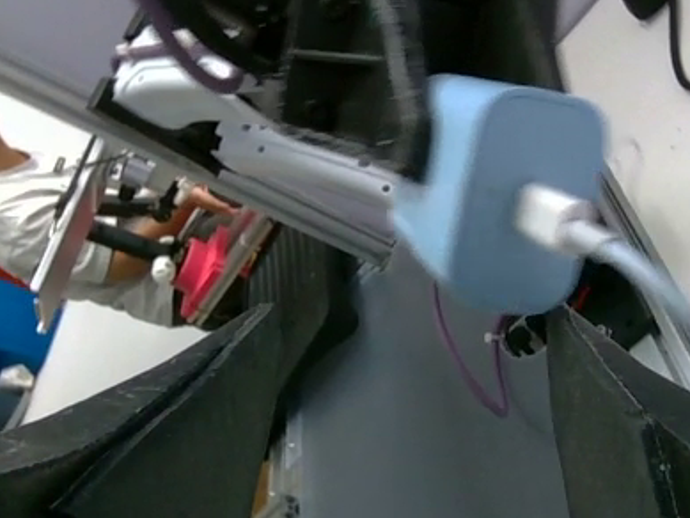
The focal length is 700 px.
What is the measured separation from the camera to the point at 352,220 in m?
0.89

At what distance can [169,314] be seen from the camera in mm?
1620

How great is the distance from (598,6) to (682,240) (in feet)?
1.13

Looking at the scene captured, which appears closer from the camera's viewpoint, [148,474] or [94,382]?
[148,474]

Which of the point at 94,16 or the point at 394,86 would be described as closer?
the point at 394,86

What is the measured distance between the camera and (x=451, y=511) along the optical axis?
59.8 centimetres

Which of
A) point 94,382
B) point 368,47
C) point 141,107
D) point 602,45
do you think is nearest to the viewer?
point 368,47

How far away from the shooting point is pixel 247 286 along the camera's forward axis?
4.465 feet

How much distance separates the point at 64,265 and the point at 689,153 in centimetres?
75.8

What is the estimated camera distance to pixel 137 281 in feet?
5.26

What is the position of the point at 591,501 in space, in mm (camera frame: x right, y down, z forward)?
(36, 35, 99)

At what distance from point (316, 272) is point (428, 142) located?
2.821ft

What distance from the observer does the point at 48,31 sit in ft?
2.44

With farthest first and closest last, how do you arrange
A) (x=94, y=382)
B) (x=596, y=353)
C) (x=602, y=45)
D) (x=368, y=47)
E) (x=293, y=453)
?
(x=94, y=382), (x=293, y=453), (x=602, y=45), (x=368, y=47), (x=596, y=353)

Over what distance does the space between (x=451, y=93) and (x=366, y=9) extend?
0.07m

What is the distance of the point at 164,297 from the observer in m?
1.61

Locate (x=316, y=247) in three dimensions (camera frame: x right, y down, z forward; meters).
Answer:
(-0.039, -0.017, 1.030)

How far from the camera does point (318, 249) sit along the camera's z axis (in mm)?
1027

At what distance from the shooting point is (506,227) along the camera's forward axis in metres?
0.13

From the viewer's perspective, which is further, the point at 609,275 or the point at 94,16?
the point at 94,16

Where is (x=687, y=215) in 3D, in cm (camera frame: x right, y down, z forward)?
(25.6, -3.2, 49.4)

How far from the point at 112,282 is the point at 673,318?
52.69 inches

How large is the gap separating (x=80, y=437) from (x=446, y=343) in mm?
642
